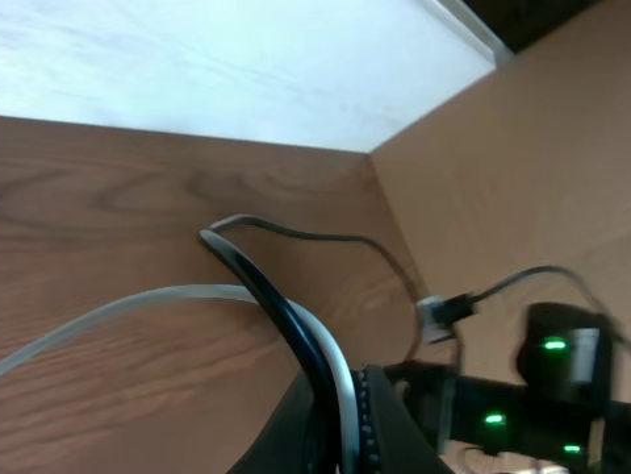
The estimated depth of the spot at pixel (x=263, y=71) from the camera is 58.5cm.
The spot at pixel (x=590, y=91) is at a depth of 76.1cm.
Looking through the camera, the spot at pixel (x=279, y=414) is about 7.1cm away.
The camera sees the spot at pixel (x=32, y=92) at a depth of 46.5cm.
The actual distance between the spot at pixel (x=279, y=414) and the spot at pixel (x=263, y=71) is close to 57.7cm.
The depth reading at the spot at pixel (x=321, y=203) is 84.4cm.
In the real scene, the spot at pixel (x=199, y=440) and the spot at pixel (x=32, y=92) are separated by 41.6cm, point to point.
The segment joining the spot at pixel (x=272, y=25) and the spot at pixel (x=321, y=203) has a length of 39.1cm.
